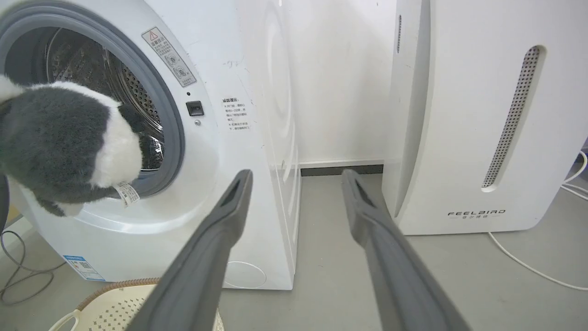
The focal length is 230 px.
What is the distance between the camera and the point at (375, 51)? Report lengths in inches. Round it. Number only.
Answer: 28
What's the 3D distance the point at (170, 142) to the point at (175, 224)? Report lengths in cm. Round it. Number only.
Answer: 19
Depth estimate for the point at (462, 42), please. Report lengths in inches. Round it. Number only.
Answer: 15
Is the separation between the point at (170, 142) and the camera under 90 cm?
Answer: yes
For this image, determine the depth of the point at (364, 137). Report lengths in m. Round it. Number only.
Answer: 0.87
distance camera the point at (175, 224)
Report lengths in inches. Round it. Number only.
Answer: 18
